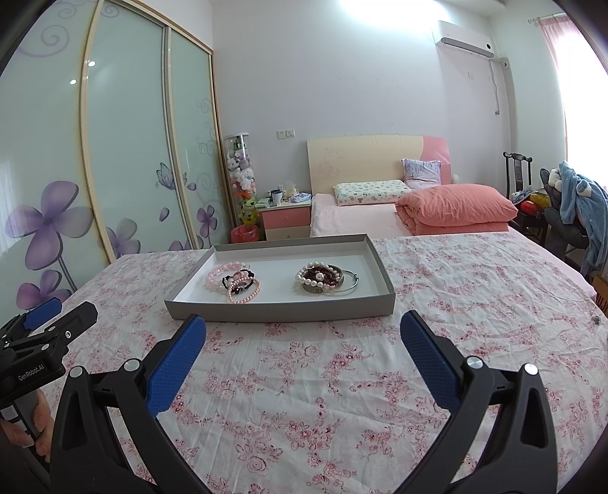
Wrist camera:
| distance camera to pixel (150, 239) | 1.21m |
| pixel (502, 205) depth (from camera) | 0.96m |
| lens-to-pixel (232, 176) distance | 2.12m |
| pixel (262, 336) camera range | 0.27m |
